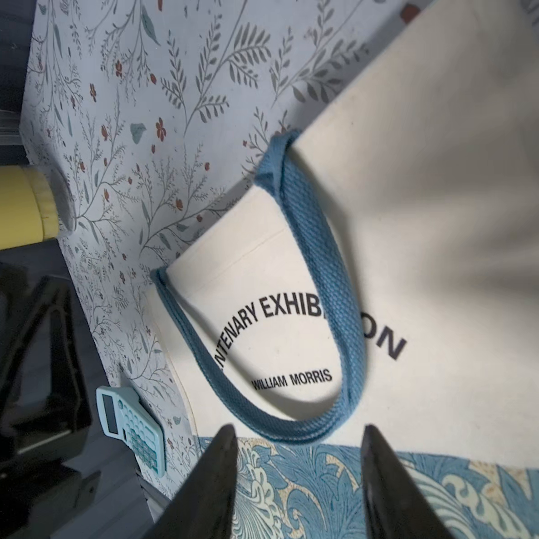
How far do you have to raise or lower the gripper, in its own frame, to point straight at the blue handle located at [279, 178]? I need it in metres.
It's 0.058 m up in the gripper's frame.
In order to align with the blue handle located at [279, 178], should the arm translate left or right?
Left, that's it.
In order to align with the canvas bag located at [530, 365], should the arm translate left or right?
Right, that's it.
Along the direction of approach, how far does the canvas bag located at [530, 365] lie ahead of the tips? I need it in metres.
Approximately 0.031 m.
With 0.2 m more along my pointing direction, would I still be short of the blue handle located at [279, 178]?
no
